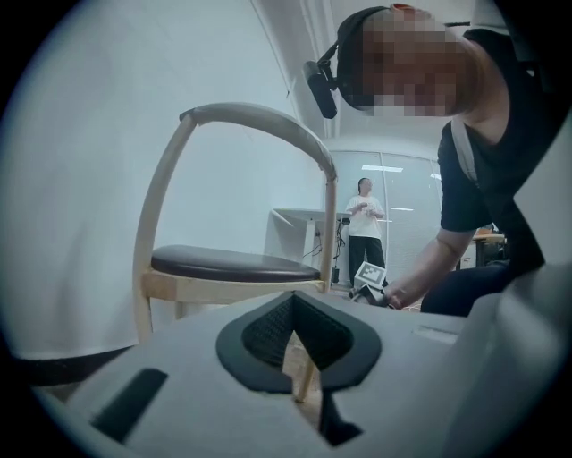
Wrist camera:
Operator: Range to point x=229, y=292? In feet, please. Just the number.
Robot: 0.6
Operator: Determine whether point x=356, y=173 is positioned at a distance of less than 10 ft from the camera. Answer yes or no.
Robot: Yes
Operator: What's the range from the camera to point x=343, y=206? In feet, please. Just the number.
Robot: 6.8
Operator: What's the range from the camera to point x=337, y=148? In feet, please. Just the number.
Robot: 7.3
